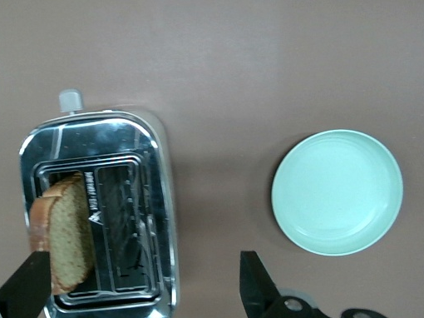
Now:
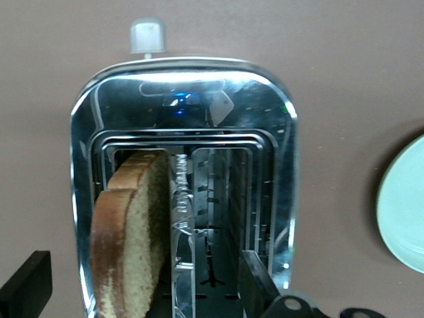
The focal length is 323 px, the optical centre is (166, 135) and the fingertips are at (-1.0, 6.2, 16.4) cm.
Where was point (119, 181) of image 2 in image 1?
[49, 192]
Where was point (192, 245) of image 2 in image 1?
[104, 231]
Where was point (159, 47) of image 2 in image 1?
[79, 106]
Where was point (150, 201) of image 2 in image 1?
[78, 207]
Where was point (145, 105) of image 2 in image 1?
[62, 144]
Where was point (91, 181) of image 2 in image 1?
[35, 195]
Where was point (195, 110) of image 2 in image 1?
[92, 144]
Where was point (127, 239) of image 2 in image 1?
[53, 225]
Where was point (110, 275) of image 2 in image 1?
[41, 246]
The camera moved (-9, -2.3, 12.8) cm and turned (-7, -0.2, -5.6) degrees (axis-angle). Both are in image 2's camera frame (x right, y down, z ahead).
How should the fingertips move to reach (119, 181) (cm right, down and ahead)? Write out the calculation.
In image 1: (49, 192)
Lens distortion: small
Without the rotation = (49, 192) rotated by (7, 0.2, 5.6) degrees = (49, 141)
Disparity in x = 49 - 119 = -70 px
Pixels from centre = 49 - 166 = -117 px
Depth = (focal length × move right - pixels from centre × move ahead) / disparity = (323 × (-9) - (-117) × 12.8) / (-70) = (-2907 - (-1497.6)) / (-70) = -1409.4 / (-70) = 20.1 cm
Right of the camera = (x - centre x) × depth / focal length = (119 - 166) × 20.1 / 323 = -2.9 cm
Down from the camera = (y - centre y) × depth / focal length = (181 - 135) × 20.1 / 323 = 2.9 cm
Offset = (right, down, depth) - fingertips = (-2.9, 2.9, 20.1) - (-1.0, 6.2, 16.4) = (-1.9, -3.3, 3.7) cm
Between the fingers? no
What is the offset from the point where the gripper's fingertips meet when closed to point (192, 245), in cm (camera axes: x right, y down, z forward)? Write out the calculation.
In image 1: (104, 231)
Lens distortion: small
Without the rotation = (104, 231) rotated by (7, 0.2, 5.6) degrees = (100, 183)
Disparity in x = 100 - 192 = -92 px
Pixels from centre = 100 - 166 = -66 px
Depth = (focal length × move right - pixels from centre × move ahead) / disparity = (323 × (-9) - (-66) × 12.8) / (-92) = (-2907 - (-844.8)) / (-92) = -2062.2 / (-92) = 22.4 cm
Right of the camera = (x - centre x) × depth / focal length = (192 - 166) × 22.4 / 323 = 1.8 cm
Down from the camera = (y - centre y) × depth / focal length = (245 - 135) × 22.4 / 323 = 7.6 cm
Offset = (right, down, depth) - fingertips = (1.8, 7.6, 22.4) - (-1.0, 6.2, 16.4) = (2.8, 1.4, 6.0) cm
Between the fingers? no
